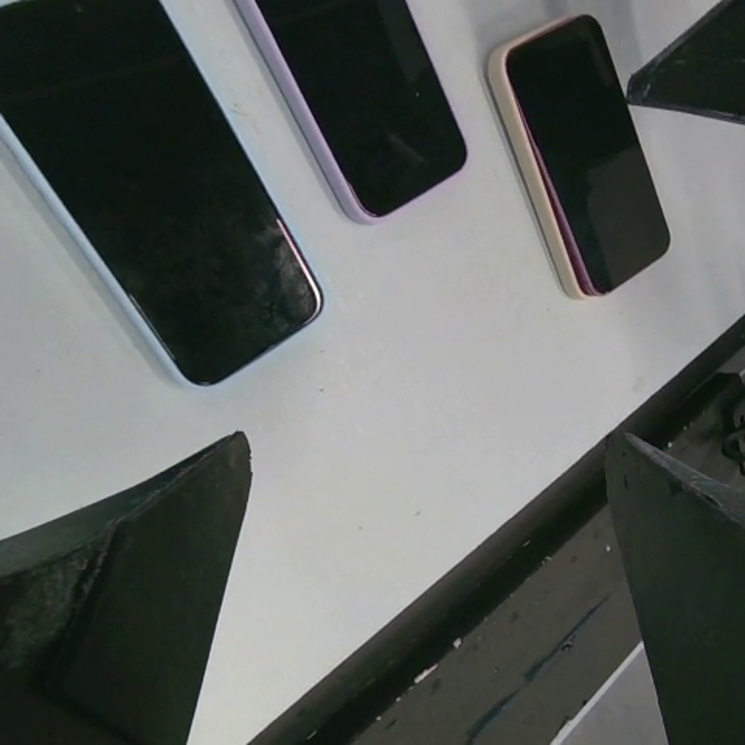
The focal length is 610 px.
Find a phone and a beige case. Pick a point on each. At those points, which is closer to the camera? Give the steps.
Phone: at (90, 86), depth: about 21.4 cm
Beige case: at (500, 86), depth: about 31.8 cm
Comparison: 21.4 < 31.8
Closer to the camera: phone
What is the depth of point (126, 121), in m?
0.22
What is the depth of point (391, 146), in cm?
28.0
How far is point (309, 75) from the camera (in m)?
0.26
